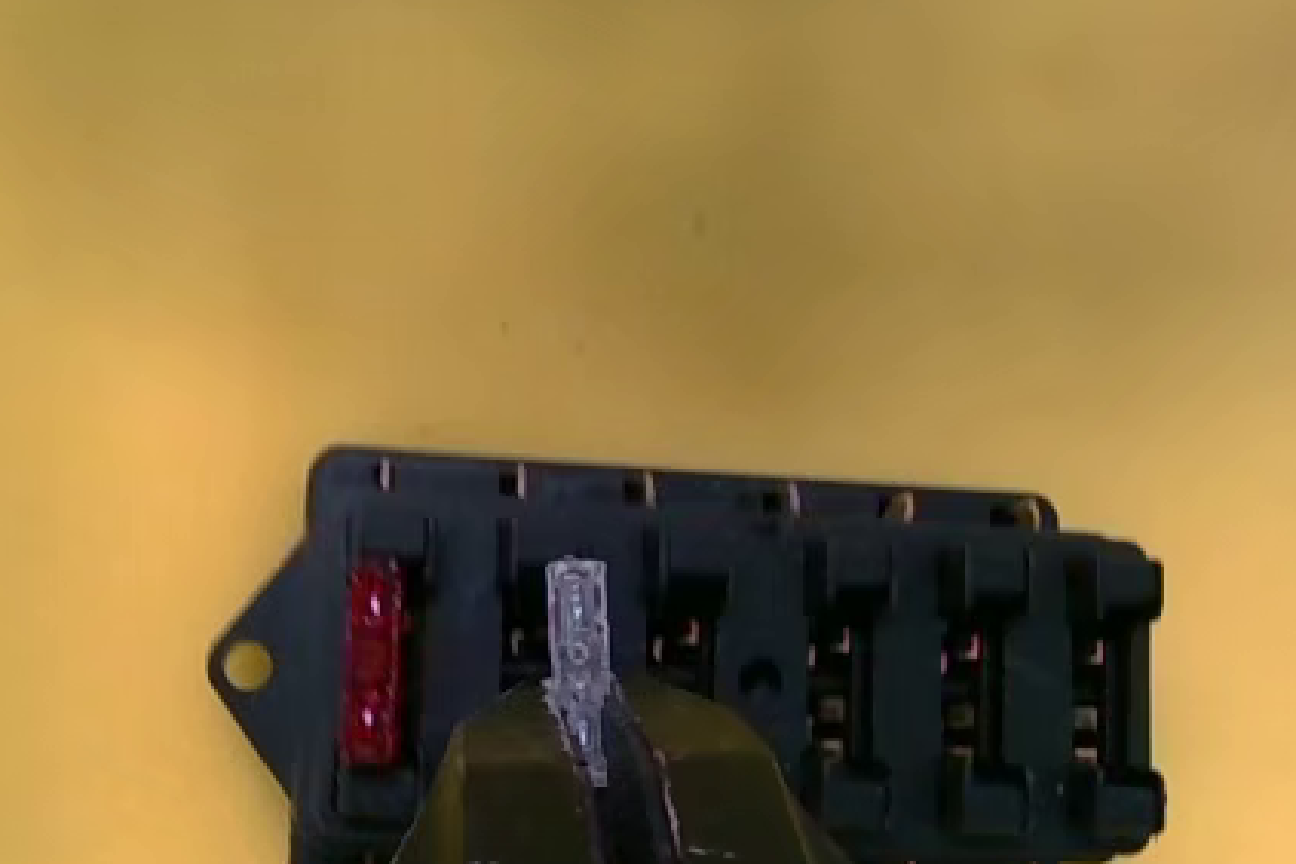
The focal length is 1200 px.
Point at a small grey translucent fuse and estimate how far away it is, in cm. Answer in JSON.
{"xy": [574, 626], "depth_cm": 11.0}
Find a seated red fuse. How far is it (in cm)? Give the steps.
Pixel: (375, 663)
Endpoints: (369, 767), (380, 559)
Span in the image = sqrt((380 - 369)^2 + (767 - 559)^2) = 208 px
Real span: about 2.0 cm
Depth = focal length * real span / span in the image = 1200 * 2.0 / 208 = 11.5 cm
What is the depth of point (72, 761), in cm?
12.9
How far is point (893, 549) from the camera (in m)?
0.12
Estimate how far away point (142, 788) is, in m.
0.13
